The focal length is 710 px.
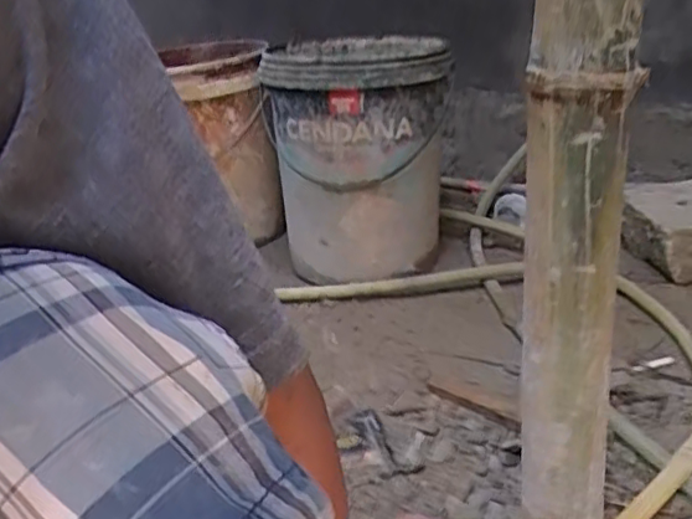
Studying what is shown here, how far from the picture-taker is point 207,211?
0.24m

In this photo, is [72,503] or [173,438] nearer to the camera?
[72,503]

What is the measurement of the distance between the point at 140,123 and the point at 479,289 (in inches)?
35.69

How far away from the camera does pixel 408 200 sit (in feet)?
3.51

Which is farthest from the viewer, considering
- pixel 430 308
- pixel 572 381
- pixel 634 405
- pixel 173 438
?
pixel 430 308

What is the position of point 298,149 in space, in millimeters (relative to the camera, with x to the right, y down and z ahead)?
(-69, -160, 1029)

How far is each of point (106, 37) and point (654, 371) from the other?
81.9 cm

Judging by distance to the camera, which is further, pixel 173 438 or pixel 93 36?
pixel 93 36

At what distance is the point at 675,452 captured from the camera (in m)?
0.69

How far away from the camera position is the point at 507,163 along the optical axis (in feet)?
4.42

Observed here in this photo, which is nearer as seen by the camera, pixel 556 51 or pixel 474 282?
pixel 556 51

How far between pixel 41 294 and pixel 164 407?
41mm

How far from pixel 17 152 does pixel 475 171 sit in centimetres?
133.6

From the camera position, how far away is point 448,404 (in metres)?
0.84

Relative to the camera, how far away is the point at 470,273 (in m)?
1.10

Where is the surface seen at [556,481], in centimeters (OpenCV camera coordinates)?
(17.6, 18.5, 59.1)

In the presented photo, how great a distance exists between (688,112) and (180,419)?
4.228 feet

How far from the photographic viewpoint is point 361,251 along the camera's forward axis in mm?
1077

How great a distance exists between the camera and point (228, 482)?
0.565 feet

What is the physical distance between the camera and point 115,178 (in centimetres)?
21.3

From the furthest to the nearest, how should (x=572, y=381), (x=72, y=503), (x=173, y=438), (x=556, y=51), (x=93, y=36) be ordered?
(x=572, y=381)
(x=556, y=51)
(x=93, y=36)
(x=173, y=438)
(x=72, y=503)

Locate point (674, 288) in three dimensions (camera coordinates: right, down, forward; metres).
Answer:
(0.482, 0.043, 1.040)

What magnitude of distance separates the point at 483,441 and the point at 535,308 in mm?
293
